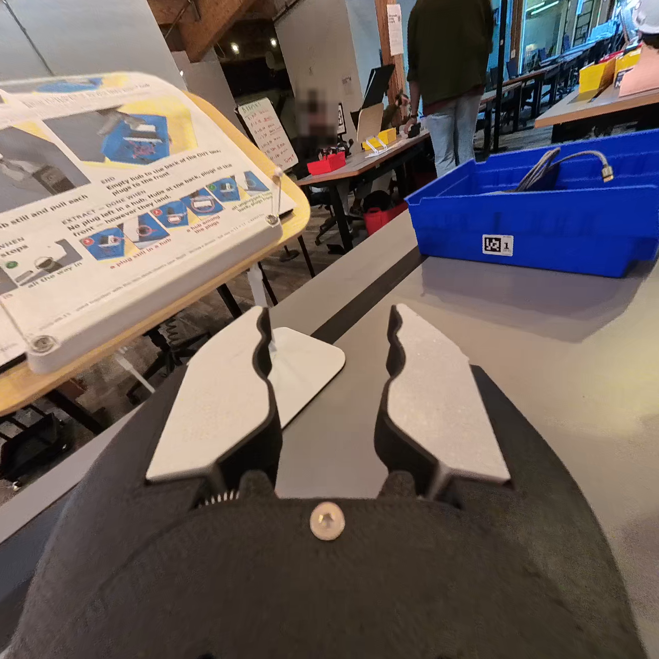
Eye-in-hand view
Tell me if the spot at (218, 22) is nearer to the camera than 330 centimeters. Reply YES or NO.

NO

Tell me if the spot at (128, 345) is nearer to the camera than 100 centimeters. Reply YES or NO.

NO

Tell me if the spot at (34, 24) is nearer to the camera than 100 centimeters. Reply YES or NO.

NO

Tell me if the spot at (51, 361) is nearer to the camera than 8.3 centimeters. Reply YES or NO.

NO

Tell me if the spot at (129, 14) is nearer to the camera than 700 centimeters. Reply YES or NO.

YES

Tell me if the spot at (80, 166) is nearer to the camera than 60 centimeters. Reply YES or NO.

YES

